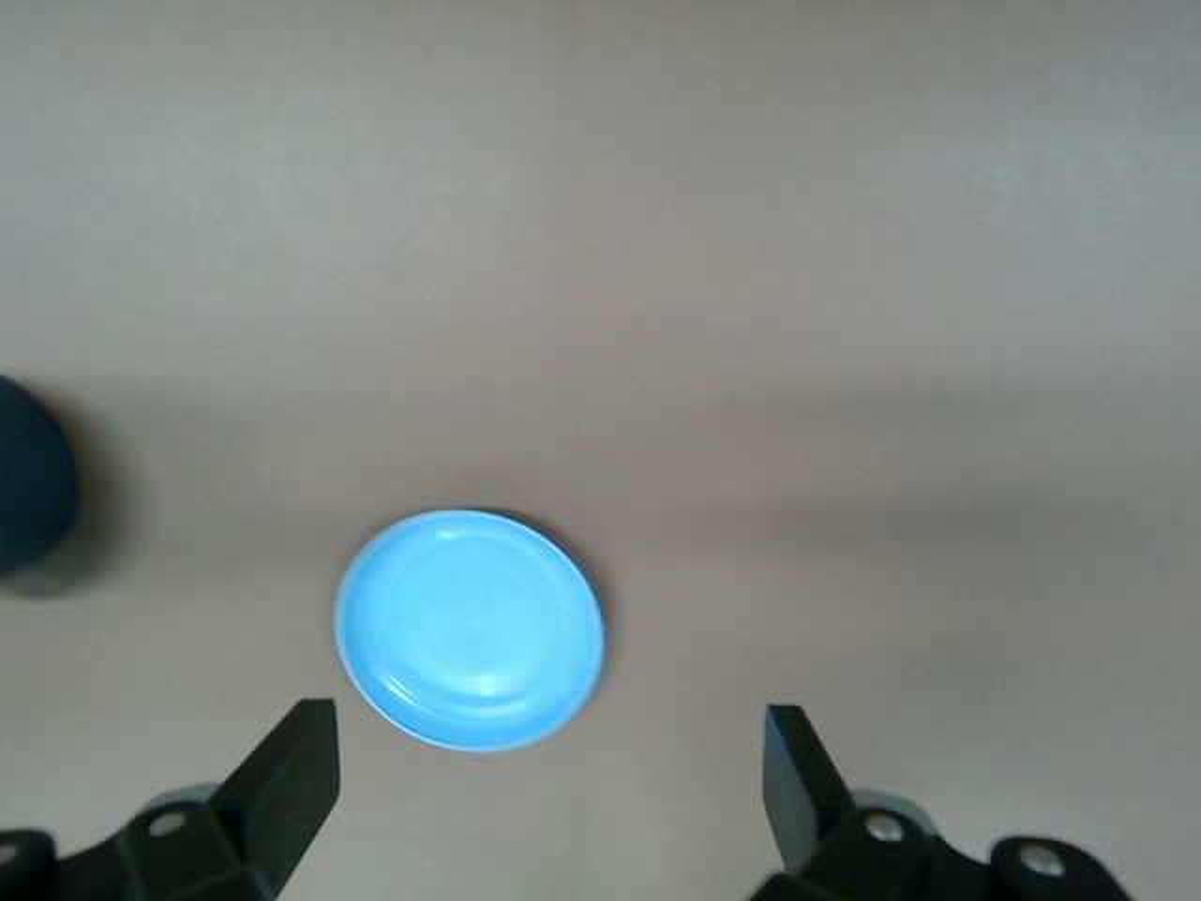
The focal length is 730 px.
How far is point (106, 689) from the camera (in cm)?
58.6
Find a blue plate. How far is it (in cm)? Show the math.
Location: (470, 620)
Edges: (336, 630), (603, 630)
Apparent span = 603 − 336 = 267 px
Real span ≈ 20.1 cm
Distance from the camera = focal length × real span ÷ apparent span = 730 × 20.1 ÷ 267 = 55.0 cm
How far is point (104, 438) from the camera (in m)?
0.536
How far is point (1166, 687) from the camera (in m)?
0.551
